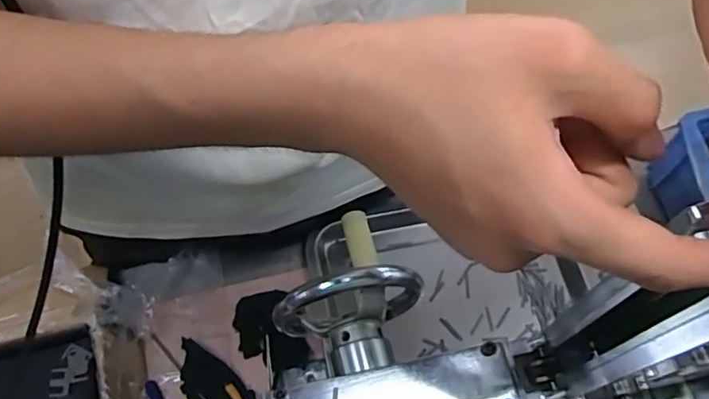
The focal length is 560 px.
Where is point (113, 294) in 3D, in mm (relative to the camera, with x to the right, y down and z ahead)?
(-206, 82, 458)

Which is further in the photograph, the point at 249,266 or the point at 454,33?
the point at 249,266

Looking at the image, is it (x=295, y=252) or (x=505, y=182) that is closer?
(x=505, y=182)

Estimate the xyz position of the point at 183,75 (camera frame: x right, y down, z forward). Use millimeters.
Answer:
(-62, -44, 204)

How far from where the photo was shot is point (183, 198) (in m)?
0.39

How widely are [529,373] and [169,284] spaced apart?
345mm

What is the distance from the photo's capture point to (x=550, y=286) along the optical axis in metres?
0.54

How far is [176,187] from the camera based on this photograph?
1.219 ft

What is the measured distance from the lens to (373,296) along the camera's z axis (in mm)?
379

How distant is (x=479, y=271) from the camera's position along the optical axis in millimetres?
545

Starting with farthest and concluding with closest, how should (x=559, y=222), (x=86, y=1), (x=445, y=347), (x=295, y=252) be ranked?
(x=295, y=252)
(x=445, y=347)
(x=86, y=1)
(x=559, y=222)

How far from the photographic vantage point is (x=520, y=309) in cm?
52.8

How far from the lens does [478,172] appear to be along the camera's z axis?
188 millimetres

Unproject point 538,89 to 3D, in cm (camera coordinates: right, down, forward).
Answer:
(5.6, -3.3, 18.4)

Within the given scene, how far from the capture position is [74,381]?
0.45 meters

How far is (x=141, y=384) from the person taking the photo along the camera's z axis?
0.49 metres

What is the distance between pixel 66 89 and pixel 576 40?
0.18 metres

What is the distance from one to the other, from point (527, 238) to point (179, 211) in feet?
0.97

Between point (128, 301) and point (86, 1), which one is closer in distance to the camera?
point (86, 1)

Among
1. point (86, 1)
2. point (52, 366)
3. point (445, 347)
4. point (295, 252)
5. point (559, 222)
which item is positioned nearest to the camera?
point (559, 222)

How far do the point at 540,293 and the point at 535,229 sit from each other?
37.5 cm

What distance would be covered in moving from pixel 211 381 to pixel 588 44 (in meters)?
0.42

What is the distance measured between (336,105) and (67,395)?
388 mm
